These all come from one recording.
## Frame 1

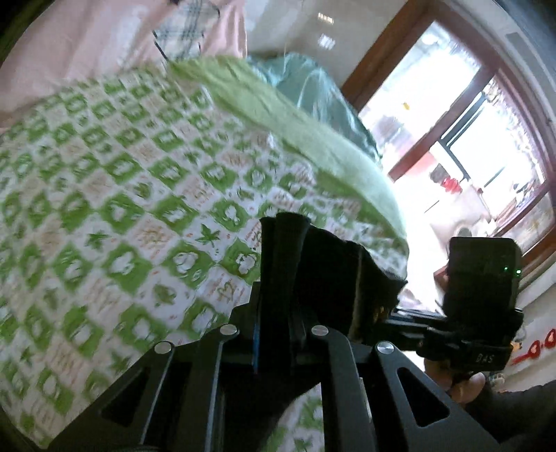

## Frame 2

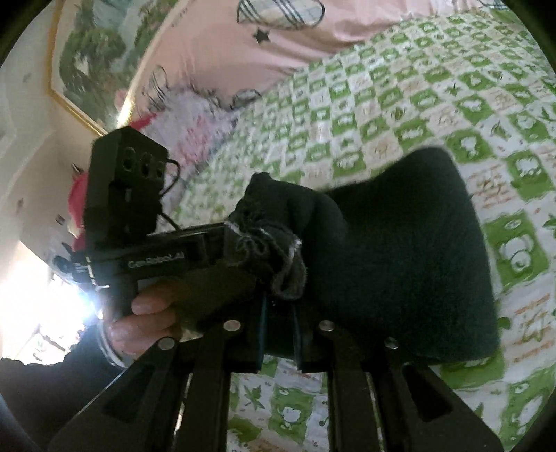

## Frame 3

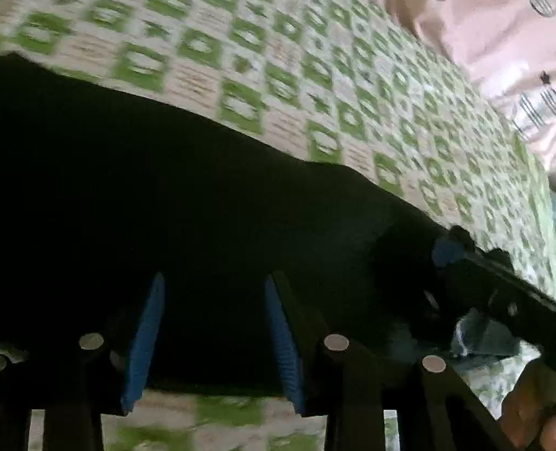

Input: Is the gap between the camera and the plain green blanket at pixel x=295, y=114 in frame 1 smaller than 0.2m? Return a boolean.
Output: False
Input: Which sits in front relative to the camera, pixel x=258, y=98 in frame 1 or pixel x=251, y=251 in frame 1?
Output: Pixel x=251, y=251 in frame 1.
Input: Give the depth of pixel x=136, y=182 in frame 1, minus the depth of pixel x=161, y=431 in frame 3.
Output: 0.081m.
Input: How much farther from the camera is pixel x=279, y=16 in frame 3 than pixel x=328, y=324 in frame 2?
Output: 0.237m.
